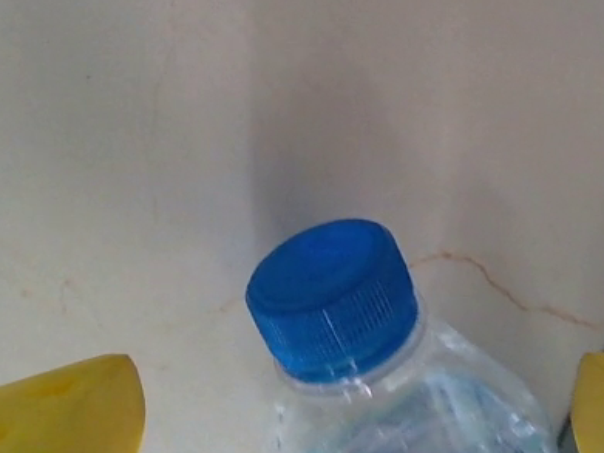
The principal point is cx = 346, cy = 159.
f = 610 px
Input: so where's the bottle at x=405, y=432 relative to the camera? x, y, z please, in centimetres, axes x right, y up, z forward.
Output: (1.2, -5.5, 12.2)
